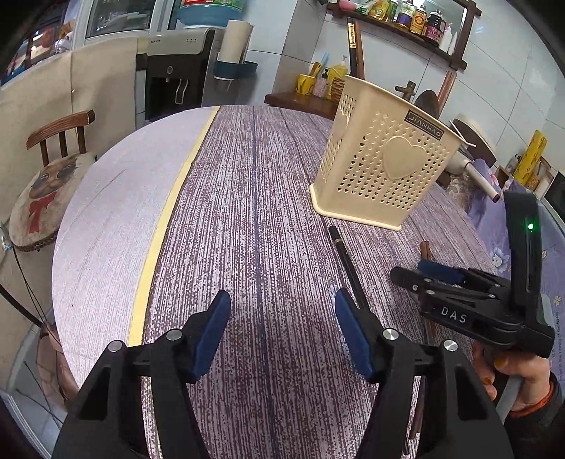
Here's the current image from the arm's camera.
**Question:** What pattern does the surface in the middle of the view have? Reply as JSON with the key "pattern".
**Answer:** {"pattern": "striped"}

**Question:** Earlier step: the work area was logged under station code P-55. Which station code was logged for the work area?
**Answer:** Station code P-55

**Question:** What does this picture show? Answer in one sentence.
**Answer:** A cream perforated basket and some thin dark sticks are on a table with a striped cloth, with black gripper fingers at the bottom and a hand holding another black gripper on the right.

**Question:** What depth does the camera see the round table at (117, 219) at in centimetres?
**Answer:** 17 cm

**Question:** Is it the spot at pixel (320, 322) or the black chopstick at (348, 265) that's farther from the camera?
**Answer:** the black chopstick at (348, 265)

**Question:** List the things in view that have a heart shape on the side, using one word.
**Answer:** Basket

